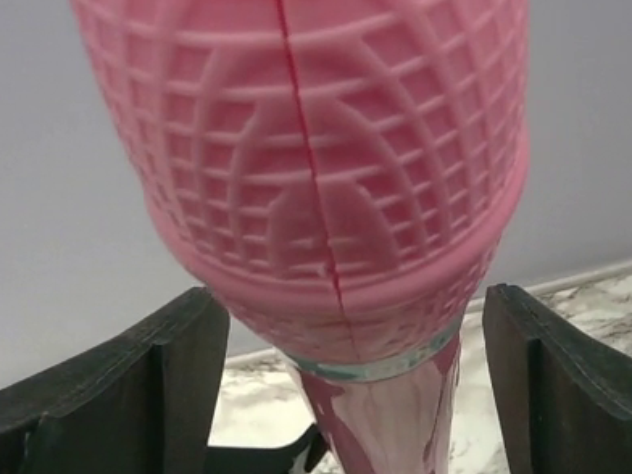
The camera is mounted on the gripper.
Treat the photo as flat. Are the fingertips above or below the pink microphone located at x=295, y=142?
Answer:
below
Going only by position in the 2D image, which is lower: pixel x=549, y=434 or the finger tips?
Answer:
pixel x=549, y=434
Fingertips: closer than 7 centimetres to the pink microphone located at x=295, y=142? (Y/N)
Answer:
N
